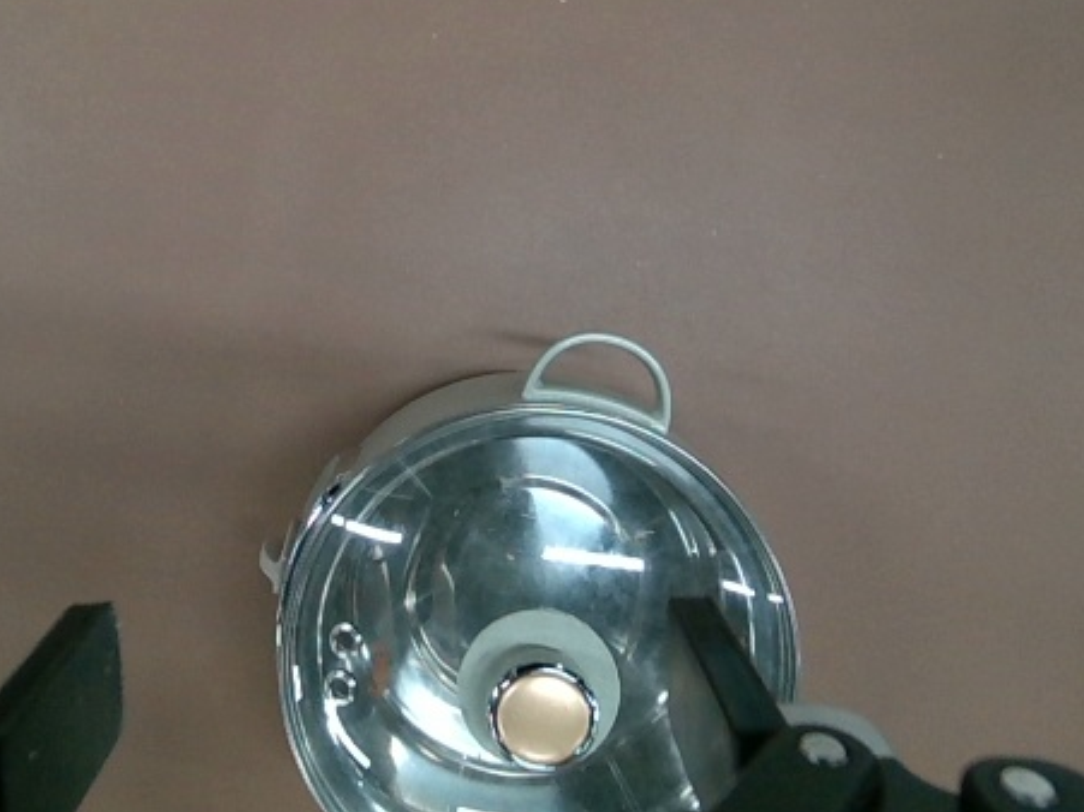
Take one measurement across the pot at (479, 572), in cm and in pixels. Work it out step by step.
Actual size ~ 23.8 cm
Edges: (298, 760), (736, 500)
Apparent size = sqrt((736 - 298)**2 + (760 - 500)**2) = 509 px
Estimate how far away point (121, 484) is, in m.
0.568
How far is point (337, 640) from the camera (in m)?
0.429
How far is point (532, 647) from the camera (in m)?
0.391
